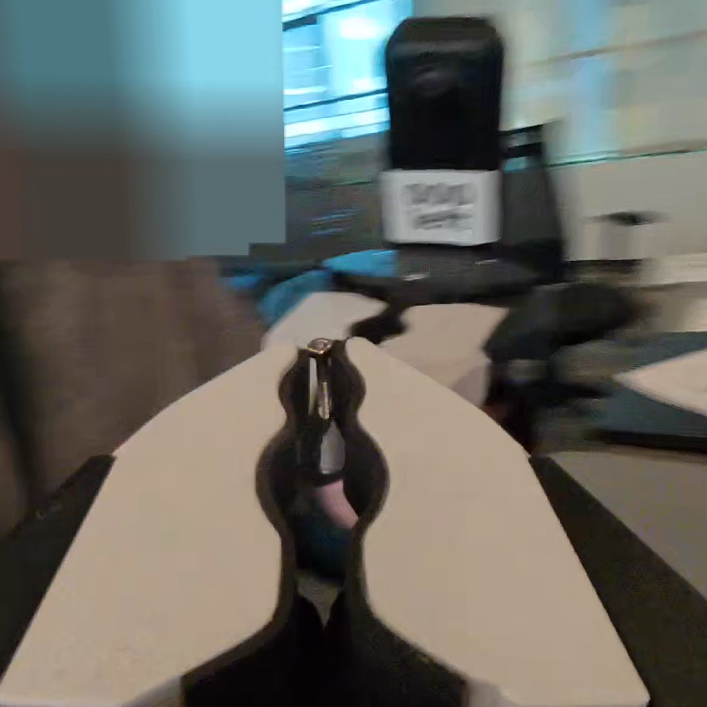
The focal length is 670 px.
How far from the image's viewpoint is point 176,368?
13.99 inches

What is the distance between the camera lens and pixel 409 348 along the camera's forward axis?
0.176m

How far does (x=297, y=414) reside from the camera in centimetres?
12.3

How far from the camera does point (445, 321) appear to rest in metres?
0.197

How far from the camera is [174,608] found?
0.071m

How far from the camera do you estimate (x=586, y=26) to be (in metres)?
4.693

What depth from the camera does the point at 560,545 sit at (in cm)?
8.2
